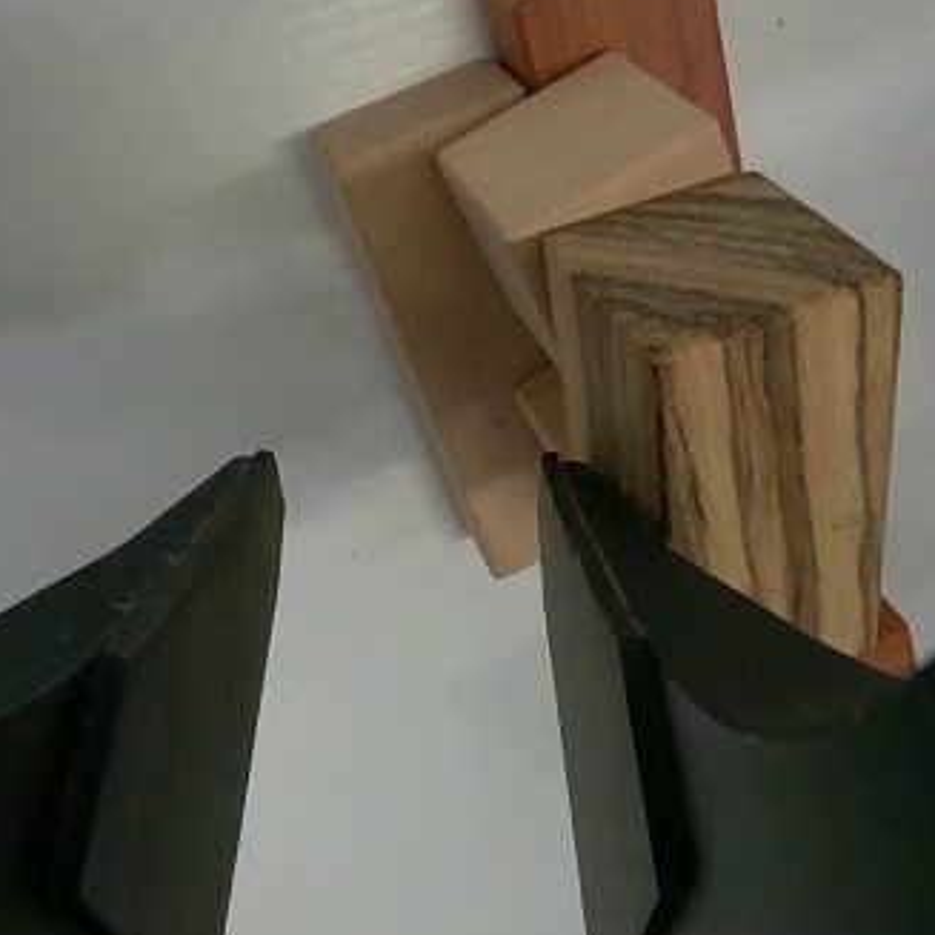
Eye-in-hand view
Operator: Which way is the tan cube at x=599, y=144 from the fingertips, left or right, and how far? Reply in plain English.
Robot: 1.0 inches right, approximately.
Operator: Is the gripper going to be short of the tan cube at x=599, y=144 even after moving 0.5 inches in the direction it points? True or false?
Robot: True.
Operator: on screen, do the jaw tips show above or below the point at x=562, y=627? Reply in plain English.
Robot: In the photo, the jaw tips are above the point at x=562, y=627.
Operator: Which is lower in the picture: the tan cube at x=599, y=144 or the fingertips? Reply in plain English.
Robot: The fingertips are lower in the picture.
